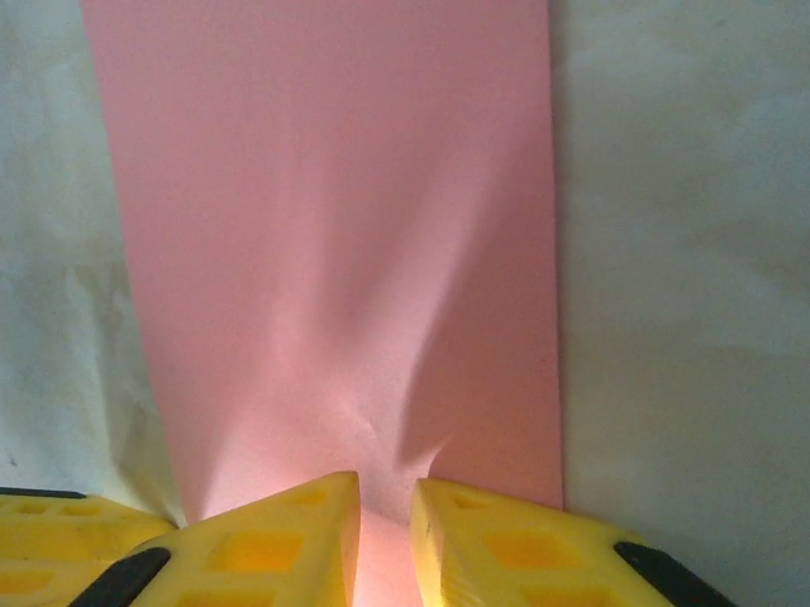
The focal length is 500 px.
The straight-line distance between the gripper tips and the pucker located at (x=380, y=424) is 1.5 centimetres.
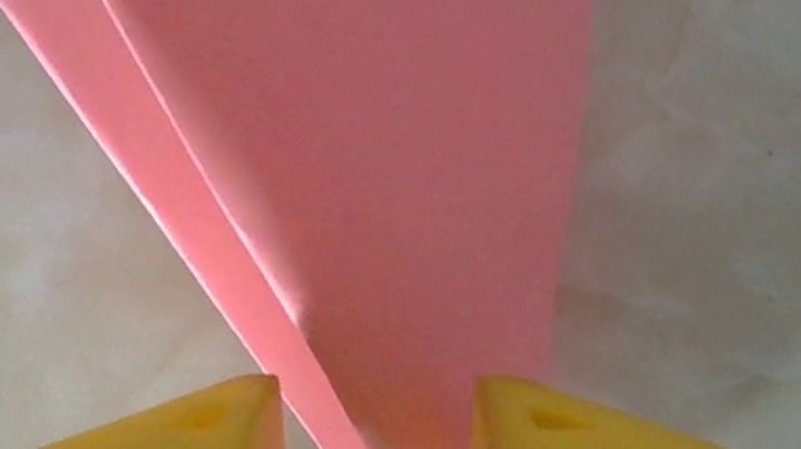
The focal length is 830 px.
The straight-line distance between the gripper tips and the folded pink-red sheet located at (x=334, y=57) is 4.9 centimetres.
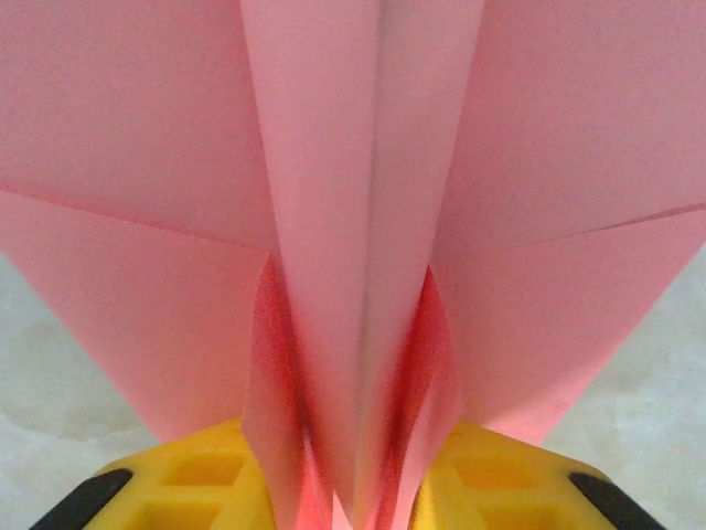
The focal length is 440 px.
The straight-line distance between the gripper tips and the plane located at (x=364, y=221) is 5.0 centimetres.
